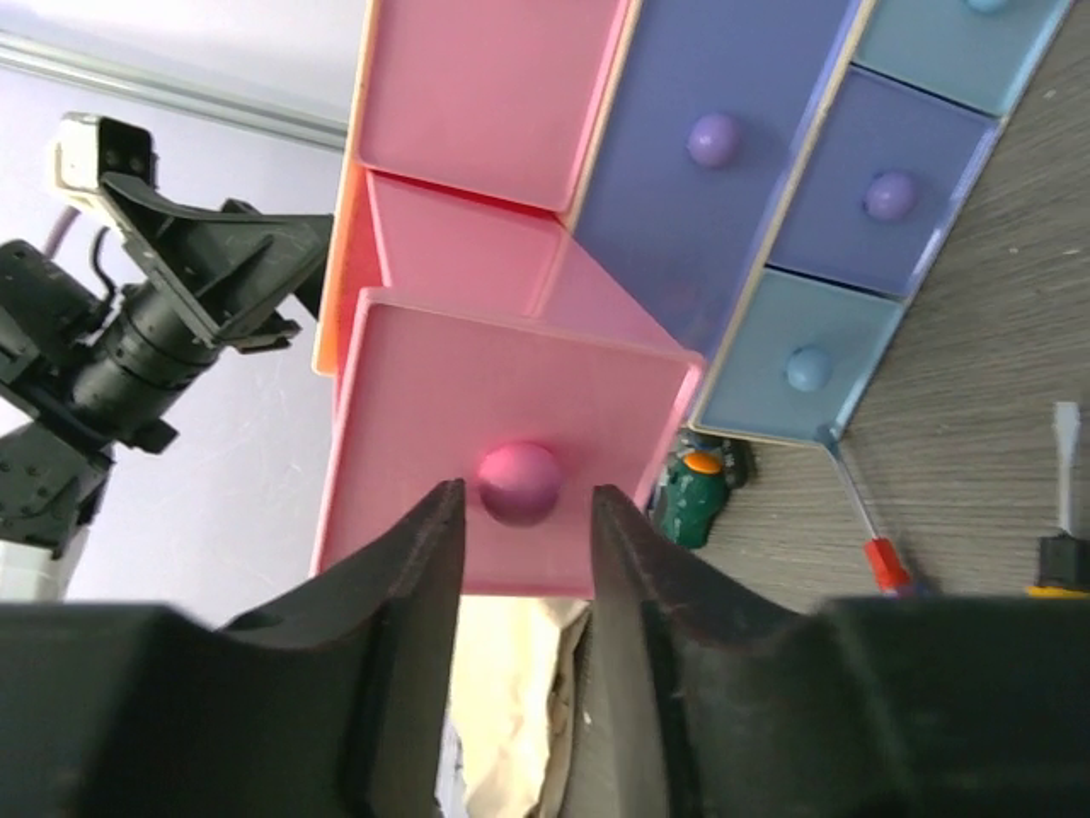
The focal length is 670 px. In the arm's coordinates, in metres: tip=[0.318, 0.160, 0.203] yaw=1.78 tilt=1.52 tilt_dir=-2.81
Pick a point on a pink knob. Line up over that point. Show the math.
Pink knob: pixel (520, 478)
Spot straight below the gripper: (526, 496)
Offset right in the picture ≈ 0.003 m
Offset up in the picture ≈ 0.003 m
Picture right, in the arm's axes = (cos(yaw), sin(yaw)) = (cos(1.78), sin(1.78)) = (-0.208, 0.978)
Picture up, in the arm's axes = (-sin(yaw), cos(yaw)) = (-0.978, -0.208)
Move = offset right × picture right + offset up × picture up = 0.003 × (-0.208, 0.978) + 0.003 × (-0.978, -0.208) = (-0.004, 0.002) m
Target = tip + move = (0.318, 0.160) + (-0.004, 0.002) = (0.314, 0.162) m
Distance to move = √((-0.004)² + 0.002²) = 0.004 m
Already lined up (within 0.02 m)? 0.004 < 0.02, so yes
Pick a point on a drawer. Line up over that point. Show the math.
Drawer: pixel (898, 154)
Spot straight below the gripper: (526, 496)
Offset right in the picture ≈ 0.024 m
Offset up in the picture ≈ 0.162 m
Picture right, in the arm's axes = (cos(yaw), sin(yaw)) = (cos(1.78), sin(1.78)) = (-0.208, 0.978)
Picture up, in the arm's axes = (-sin(yaw), cos(yaw)) = (-0.978, -0.208)
Move = offset right × picture right + offset up × picture up = 0.024 × (-0.208, 0.978) + 0.162 × (-0.978, -0.208) = (-0.163, -0.010) m
Target = tip + move = (0.318, 0.160) + (-0.163, -0.010) = (0.155, 0.150) m
Distance to move = √((-0.163)² + (-0.010)²) = 0.163 m
Already lined up (within 0.02 m)? 0.163 ≥ 0.02, so no
